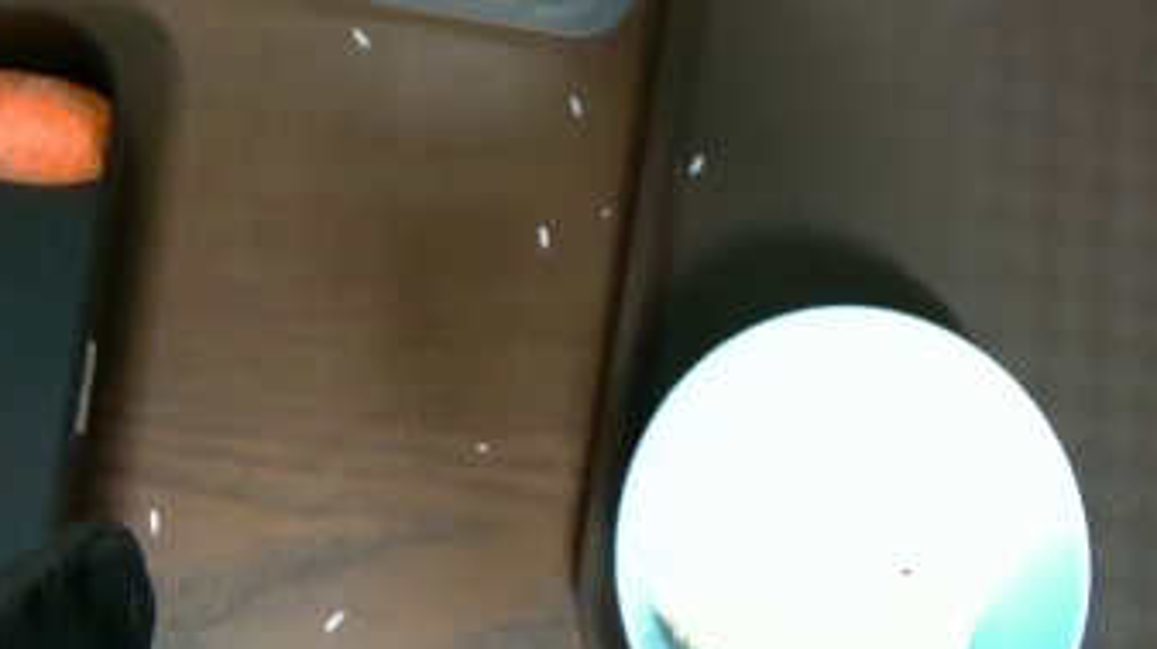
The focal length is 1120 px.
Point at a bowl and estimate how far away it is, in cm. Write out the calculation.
Pixel: (853, 441)
Edge pixels: (616, 551), (1090, 551)
Span in the image = 1090 - 616 = 474 px
True span: about 11.8 cm
Depth = focal length * true span / span in the image = 1120 * 11.8 / 474 = 27.9 cm
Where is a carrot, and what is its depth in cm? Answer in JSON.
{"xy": [5, 125], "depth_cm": 28.1}
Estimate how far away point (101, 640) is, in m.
0.089
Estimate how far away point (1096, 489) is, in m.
0.333
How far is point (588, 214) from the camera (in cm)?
33.3
